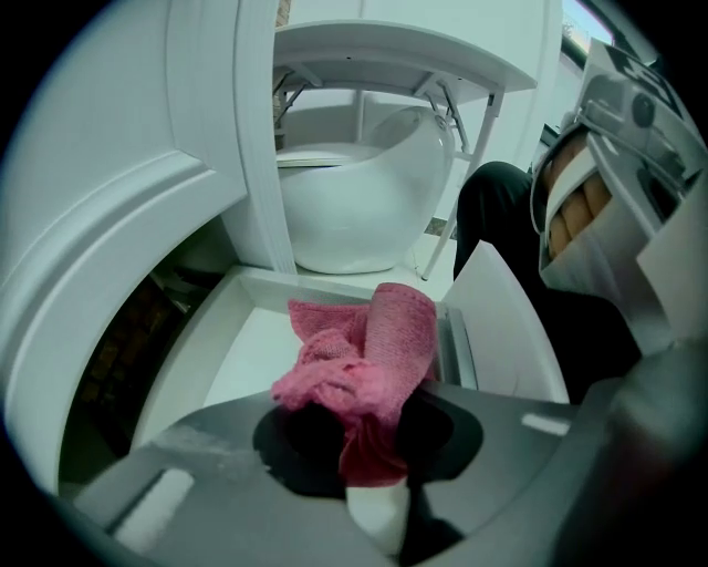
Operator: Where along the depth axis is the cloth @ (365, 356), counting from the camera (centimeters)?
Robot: 7.6 centimetres
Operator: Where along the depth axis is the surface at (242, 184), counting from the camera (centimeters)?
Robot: 10.6 centimetres
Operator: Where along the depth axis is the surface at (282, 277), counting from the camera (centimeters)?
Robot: 16.1 centimetres
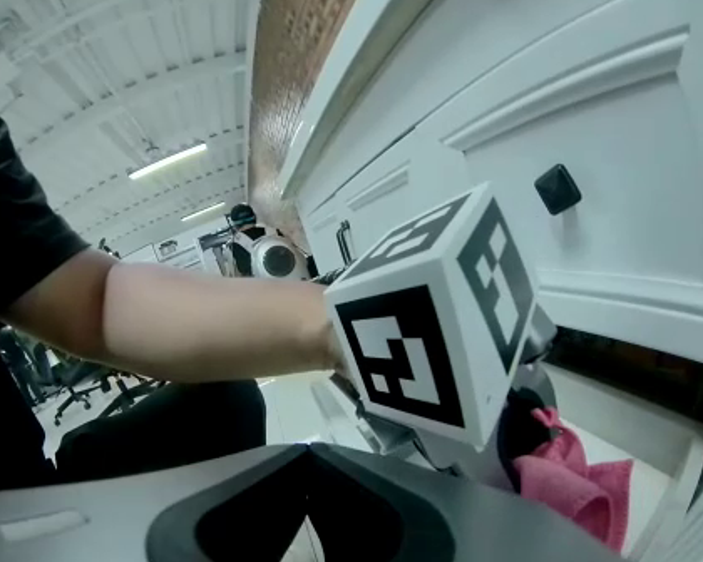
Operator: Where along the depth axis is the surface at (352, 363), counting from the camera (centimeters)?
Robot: 11.4 centimetres
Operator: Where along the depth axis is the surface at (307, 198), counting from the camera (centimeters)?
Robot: 72.1 centimetres
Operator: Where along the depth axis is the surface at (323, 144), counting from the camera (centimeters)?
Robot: 49.4 centimetres
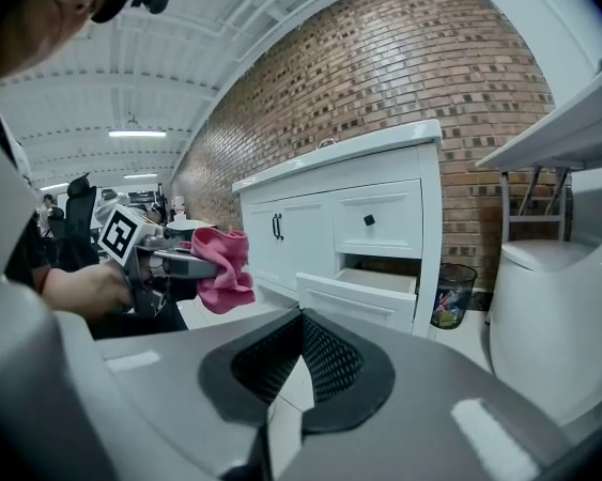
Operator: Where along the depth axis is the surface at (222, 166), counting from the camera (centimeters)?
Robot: 206.3 centimetres
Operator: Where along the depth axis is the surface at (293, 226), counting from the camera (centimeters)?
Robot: 70.2 centimetres
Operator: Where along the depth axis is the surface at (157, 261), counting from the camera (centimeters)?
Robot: 17.7 centimetres
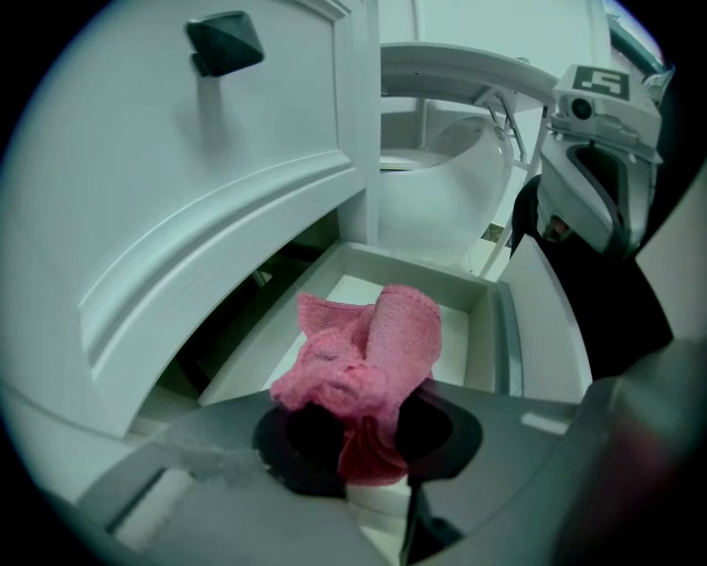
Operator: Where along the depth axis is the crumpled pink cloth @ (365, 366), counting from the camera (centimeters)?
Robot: 6.6 centimetres
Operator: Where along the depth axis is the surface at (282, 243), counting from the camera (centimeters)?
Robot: 10.5 centimetres
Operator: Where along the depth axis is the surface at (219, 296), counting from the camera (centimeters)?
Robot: 7.3 centimetres
